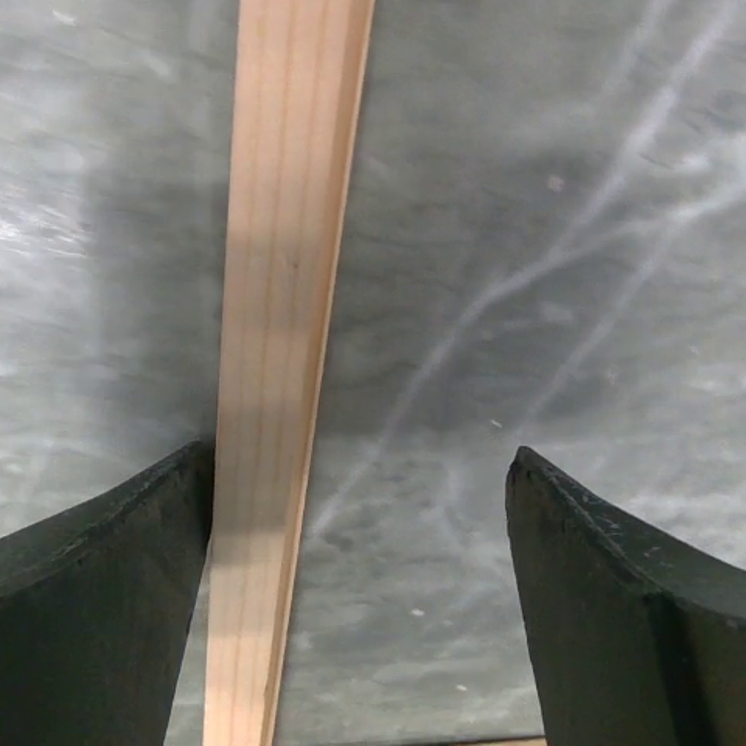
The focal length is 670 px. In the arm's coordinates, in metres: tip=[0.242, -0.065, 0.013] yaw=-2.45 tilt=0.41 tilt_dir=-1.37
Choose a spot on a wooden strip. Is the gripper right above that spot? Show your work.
Wooden strip: at (300, 62)
Going straight down, the gripper lands at: (355, 436)
Error right in the picture ≈ -0.009 m
Error up in the picture ≈ 0.079 m
Picture right, in the arm's axes = (cos(yaw), sin(yaw)) = (cos(-2.45), sin(-2.45)) = (-0.770, -0.638)
Picture up, in the arm's axes = (-sin(yaw), cos(yaw)) = (0.638, -0.770)
Move = error right × picture right + error up × picture up = -0.009 × (-0.770, -0.638) + 0.079 × (0.638, -0.770) = (0.057, -0.055) m
New position = tip + move = (0.242, -0.065) + (0.057, -0.055) = (0.299, -0.120) m
Distance to move = √(0.057² + (-0.055)²) = 0.079 m
Lined up (within 0.02 m)? 0.079 ≥ 0.02, so no
